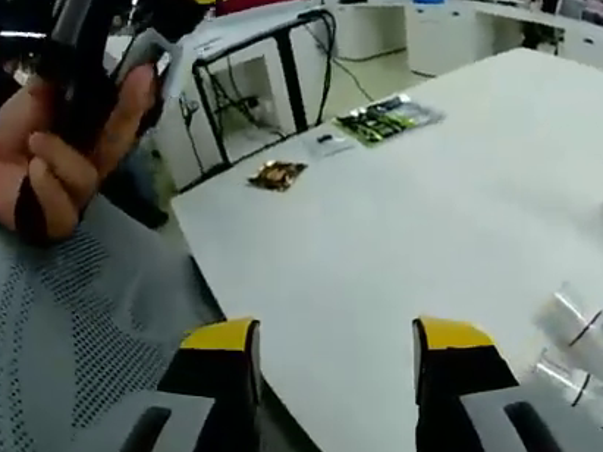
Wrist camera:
Okay, the green packet at pixel (377, 119) versus the white table at pixel (451, 222): which one's closer to the camera?
The white table.
depth from camera for the spot at pixel (216, 27)
534 mm.
Let me know the depth of the spot at pixel (484, 247).
244 mm.
Find the distance between the spot at pixel (549, 364) and the camera.
138 mm.
Can you tell how far the spot at pixel (411, 241) is from the camera?
272 mm.
Is the spot at pixel (342, 170) in excess of 550 mm from the lens? Write 1 for yes and 0 for no.
0
Say the depth of the spot at pixel (433, 8).
2007 mm.
